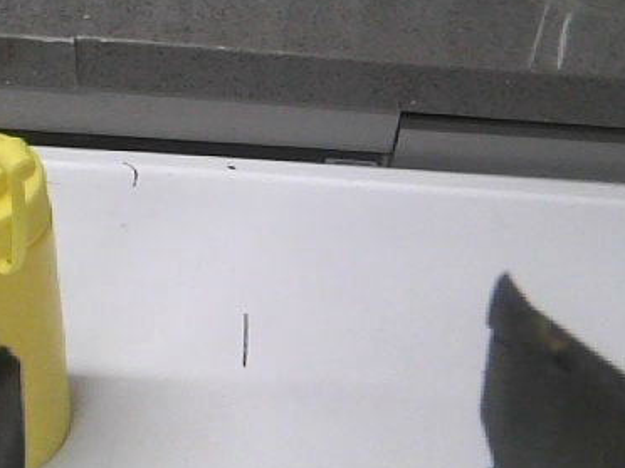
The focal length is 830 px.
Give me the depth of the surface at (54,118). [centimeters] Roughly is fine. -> Roughly 57 centimeters from the viewpoint.
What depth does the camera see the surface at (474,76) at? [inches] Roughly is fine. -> 22 inches from the camera.
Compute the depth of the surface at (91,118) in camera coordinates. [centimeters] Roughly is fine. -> Somewhere near 57 centimeters.
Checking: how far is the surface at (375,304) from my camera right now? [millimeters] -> 510 millimeters or so.
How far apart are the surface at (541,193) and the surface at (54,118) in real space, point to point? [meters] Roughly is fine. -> Looks like 0.35 meters.
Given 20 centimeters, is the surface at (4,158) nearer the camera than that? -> no
